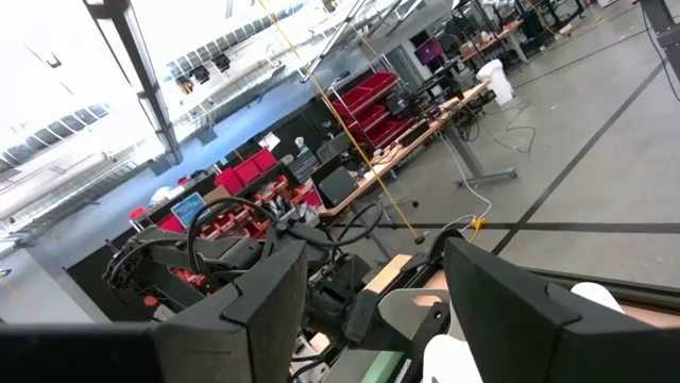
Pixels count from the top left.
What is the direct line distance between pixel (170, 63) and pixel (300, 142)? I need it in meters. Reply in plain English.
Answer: Straight-line distance, pixel (170, 63) to pixel (300, 142): 1.895 meters.
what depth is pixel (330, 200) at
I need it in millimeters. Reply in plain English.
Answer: The camera is separated from pixel (330, 200) by 2415 millimeters.
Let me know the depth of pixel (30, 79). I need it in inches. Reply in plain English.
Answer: From the lens, pixel (30, 79) is about 109.8 inches away.
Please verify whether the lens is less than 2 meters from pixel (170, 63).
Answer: No.
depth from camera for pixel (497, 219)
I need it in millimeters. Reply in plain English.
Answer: The camera sees pixel (497, 219) at a depth of 2570 millimeters.
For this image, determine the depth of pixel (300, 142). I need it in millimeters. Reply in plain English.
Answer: The estimated depth of pixel (300, 142) from the camera is 4989 millimeters.
